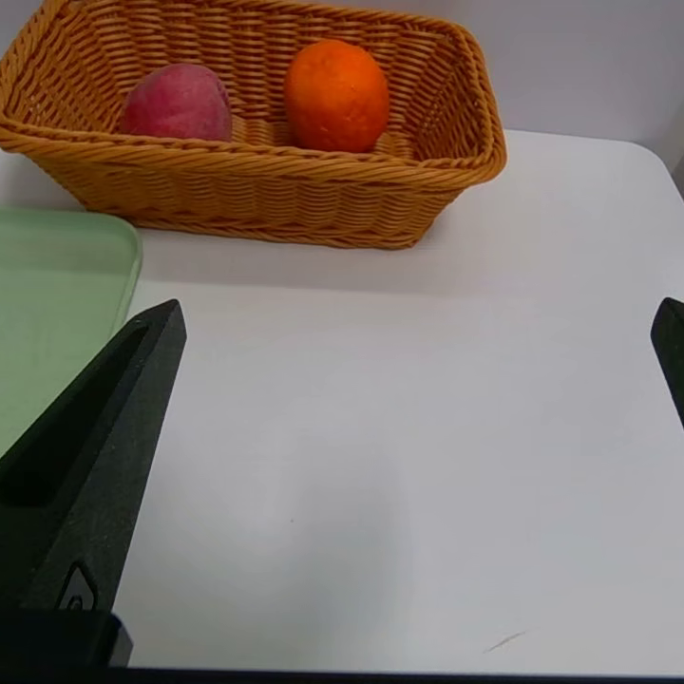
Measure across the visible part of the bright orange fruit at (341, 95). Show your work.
Physical size ≈ 6.9 cm
Edges: (285, 95), (389, 95)
Size in pixels = 389 − 285 = 104 px
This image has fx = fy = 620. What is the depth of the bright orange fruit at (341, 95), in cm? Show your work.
Distance from the camera = focal length × physical size / size in pixels = 620 × 6.9 / 104 = 41.1 cm
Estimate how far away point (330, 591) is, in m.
0.272
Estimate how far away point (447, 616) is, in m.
0.271
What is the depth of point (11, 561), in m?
0.070
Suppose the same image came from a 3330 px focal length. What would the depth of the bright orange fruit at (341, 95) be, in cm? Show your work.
Distance from the camera = focal length × physical size / size in pixels = 3330 × 6.9 / 104 = 220.9 cm
